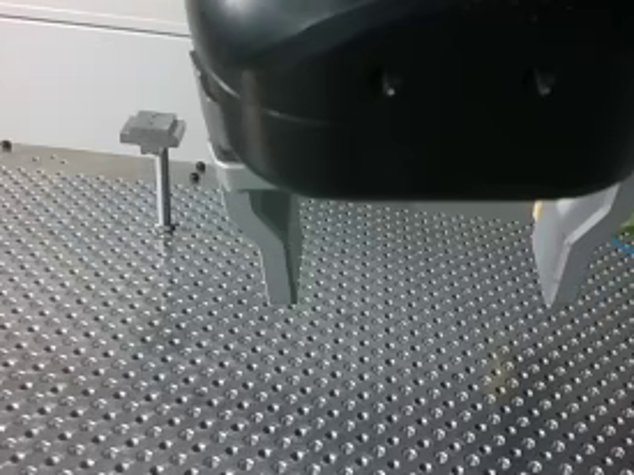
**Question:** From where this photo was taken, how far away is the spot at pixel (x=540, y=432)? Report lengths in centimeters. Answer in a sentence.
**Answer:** In this image, the depth of the spot at pixel (x=540, y=432) is roughly 46.5 cm.

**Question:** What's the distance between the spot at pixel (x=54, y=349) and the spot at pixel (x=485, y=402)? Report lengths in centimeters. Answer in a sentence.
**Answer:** Between the spot at pixel (x=54, y=349) and the spot at pixel (x=485, y=402), the distance is 30.6 cm.

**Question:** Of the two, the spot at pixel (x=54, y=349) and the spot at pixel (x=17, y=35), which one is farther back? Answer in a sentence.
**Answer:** For the spot at pixel (x=54, y=349) versus the spot at pixel (x=17, y=35), the deeper object is the spot at pixel (x=17, y=35).

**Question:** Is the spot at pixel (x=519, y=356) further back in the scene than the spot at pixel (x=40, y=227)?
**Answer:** No.

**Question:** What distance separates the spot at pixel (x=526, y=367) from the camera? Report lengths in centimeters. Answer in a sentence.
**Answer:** From the viewpoint of this photo, the spot at pixel (x=526, y=367) is 52.2 cm away.

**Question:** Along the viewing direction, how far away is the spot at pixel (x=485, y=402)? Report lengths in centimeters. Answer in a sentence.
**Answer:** In this image, the depth of the spot at pixel (x=485, y=402) is roughly 48.6 cm.

